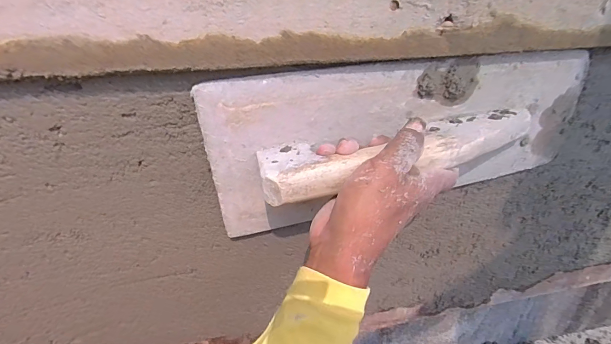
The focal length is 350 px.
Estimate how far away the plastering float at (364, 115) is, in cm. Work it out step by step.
Edges: (204, 152), (588, 68)
Real size ≈ 37.7 cm
Size in pixels = √((588 − 204)² + (152 − 68)²) = 393 px
Depth = focal length × real size ÷ size in pixels = 350 × 37.7 ÷ 393 = 33.6 cm
